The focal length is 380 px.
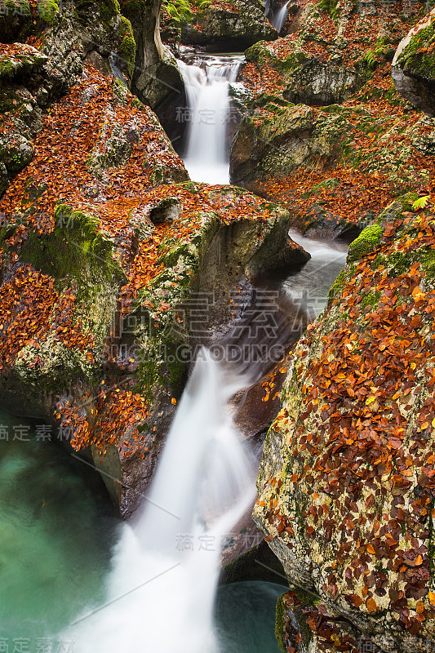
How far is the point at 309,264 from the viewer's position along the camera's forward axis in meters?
9.30

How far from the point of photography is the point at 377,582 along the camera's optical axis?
2785 millimetres

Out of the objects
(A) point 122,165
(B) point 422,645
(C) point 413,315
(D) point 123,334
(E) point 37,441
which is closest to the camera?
(B) point 422,645

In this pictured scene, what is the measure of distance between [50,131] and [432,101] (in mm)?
7954

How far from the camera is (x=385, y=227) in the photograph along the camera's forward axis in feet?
13.5

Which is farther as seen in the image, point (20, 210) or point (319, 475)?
point (20, 210)

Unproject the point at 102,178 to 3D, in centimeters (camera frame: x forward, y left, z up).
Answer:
(830, 252, 324)

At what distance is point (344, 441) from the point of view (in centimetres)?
324

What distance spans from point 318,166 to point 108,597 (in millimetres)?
12837

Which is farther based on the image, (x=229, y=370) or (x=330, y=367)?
(x=229, y=370)

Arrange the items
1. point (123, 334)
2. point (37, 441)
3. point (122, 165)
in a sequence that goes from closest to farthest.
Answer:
point (123, 334), point (37, 441), point (122, 165)

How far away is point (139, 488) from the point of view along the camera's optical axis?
18.4 feet

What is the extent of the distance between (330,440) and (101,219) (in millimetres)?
5506

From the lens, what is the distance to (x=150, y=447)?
5688 mm

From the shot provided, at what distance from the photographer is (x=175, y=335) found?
6043 millimetres

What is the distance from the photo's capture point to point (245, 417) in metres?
5.82

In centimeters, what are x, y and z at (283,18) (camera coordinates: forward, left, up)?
(2020, -352, 1642)

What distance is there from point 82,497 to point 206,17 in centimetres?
2181

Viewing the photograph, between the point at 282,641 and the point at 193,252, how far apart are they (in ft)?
16.9

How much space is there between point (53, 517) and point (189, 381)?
2.97m

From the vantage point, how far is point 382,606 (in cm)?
272

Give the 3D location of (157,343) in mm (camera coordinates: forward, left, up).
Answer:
(5945, 934, -262)

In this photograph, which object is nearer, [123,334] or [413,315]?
[413,315]
